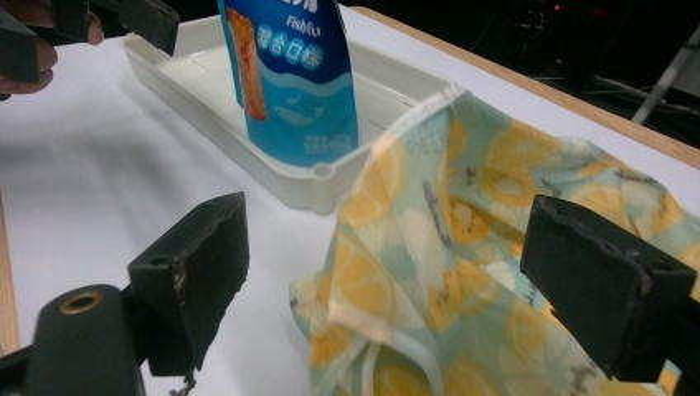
how far away is the surface at (603, 248) from the camera in this shot
0.070 m.
Along the viewing direction, how far away is the surface at (157, 111)?
0.355 m.
Less than 1 m from the camera: is that where the surface at (606, 60) is?
No.
Straight-line distance, the surface at (78, 103) to the surface at (603, 248)?
0.447 m.
How far apart, point to point, are the surface at (157, 111) and the surface at (595, 358)?
0.390 m.
